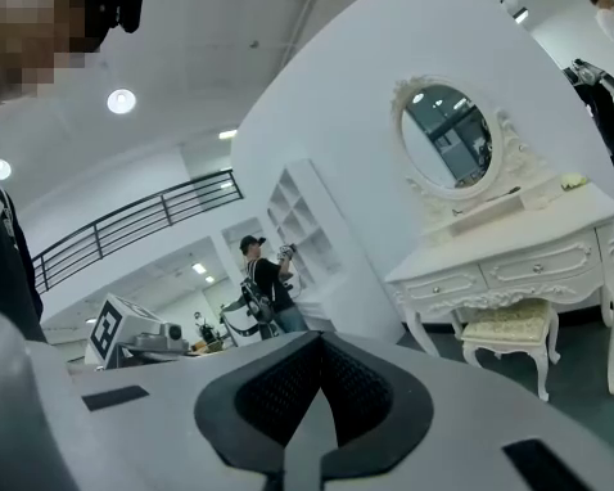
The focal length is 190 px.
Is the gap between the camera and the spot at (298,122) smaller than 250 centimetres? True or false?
true
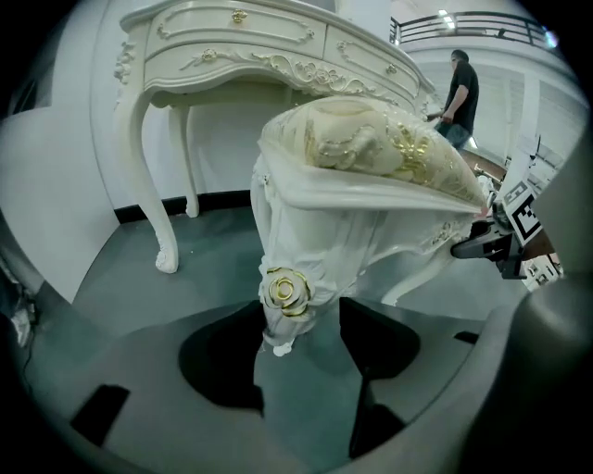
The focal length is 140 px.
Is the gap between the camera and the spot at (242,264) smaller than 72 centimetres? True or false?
true
